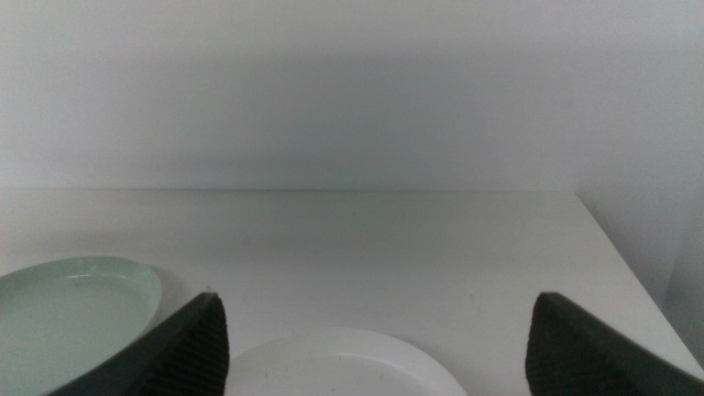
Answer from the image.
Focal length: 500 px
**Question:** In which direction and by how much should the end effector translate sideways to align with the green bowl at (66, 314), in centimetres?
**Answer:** left 25 cm

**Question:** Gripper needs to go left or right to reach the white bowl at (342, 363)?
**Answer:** left

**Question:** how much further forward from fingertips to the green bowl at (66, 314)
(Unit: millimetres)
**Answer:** 268 mm

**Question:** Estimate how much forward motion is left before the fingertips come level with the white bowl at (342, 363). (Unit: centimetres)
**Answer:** 20 cm

